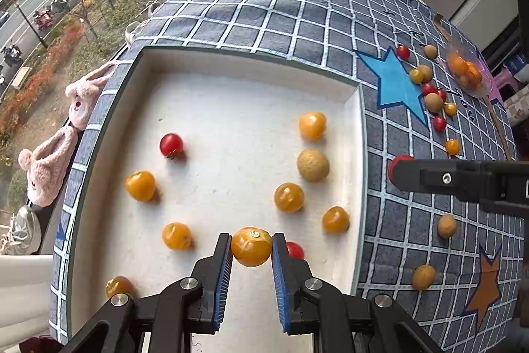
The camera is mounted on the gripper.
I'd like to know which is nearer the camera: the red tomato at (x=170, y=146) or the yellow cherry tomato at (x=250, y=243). the yellow cherry tomato
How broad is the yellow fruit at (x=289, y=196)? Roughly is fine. about 2 centimeters
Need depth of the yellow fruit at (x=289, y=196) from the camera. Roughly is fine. about 17 centimeters
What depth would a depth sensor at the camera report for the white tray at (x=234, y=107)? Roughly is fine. about 20 centimeters
